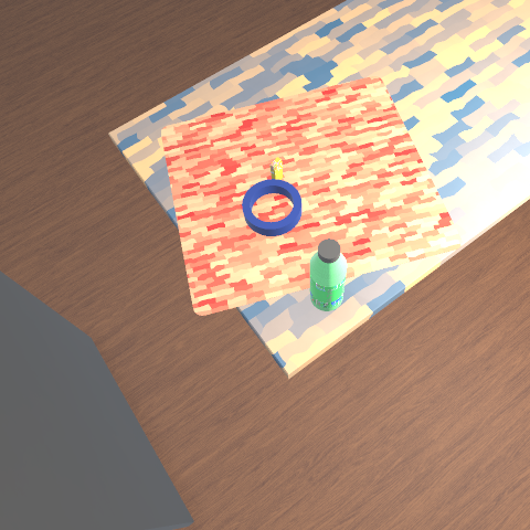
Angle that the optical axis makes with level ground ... 63°
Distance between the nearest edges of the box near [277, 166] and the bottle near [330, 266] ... 21.0 cm
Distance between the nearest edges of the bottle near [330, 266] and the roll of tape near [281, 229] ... 11.0 cm
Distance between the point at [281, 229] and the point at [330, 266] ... 19.3 cm
